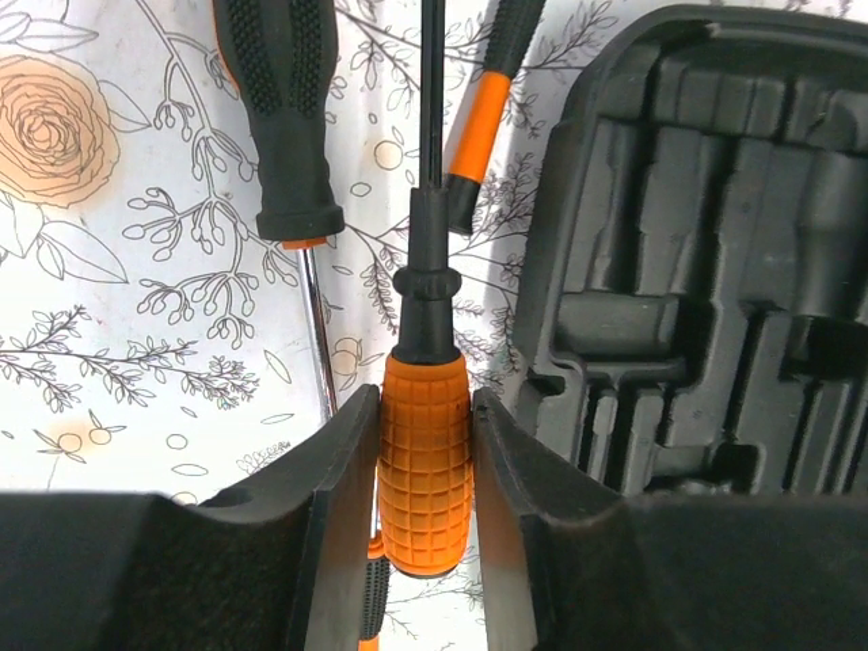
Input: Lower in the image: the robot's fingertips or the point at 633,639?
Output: the point at 633,639
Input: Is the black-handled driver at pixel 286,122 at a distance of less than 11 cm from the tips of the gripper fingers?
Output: yes
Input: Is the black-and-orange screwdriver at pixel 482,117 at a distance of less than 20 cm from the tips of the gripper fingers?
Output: yes
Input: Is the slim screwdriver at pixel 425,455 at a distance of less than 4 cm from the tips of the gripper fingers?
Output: yes
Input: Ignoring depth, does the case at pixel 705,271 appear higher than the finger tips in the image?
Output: yes
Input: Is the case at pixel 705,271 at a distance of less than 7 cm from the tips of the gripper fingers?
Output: no
